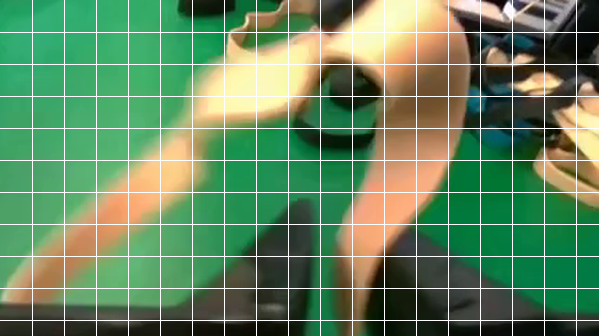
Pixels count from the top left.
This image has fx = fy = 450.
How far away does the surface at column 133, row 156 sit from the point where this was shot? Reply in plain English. About 262 millimetres from the camera.
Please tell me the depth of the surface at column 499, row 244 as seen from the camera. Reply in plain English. Close to 293 millimetres.
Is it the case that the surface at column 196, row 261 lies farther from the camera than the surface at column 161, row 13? no
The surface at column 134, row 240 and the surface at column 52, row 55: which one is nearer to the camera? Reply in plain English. Looks like the surface at column 134, row 240.
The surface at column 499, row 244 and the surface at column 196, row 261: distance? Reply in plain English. 190 millimetres
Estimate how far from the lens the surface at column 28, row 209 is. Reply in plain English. The surface at column 28, row 209 sits about 219 millimetres away.
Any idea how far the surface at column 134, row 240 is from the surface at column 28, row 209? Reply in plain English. ~55 millimetres
